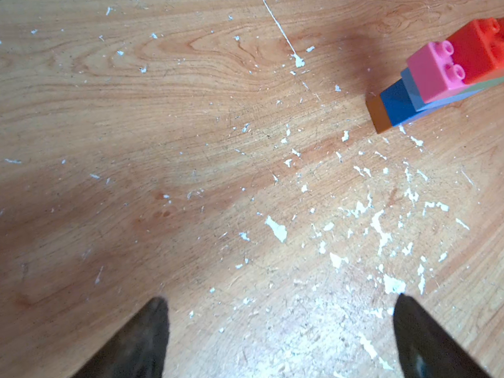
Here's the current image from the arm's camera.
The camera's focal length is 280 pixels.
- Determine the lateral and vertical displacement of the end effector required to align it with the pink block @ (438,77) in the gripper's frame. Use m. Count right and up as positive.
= [0.103, 0.046]
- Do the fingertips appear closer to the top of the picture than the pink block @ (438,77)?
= no
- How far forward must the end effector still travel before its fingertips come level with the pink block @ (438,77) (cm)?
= 11.8
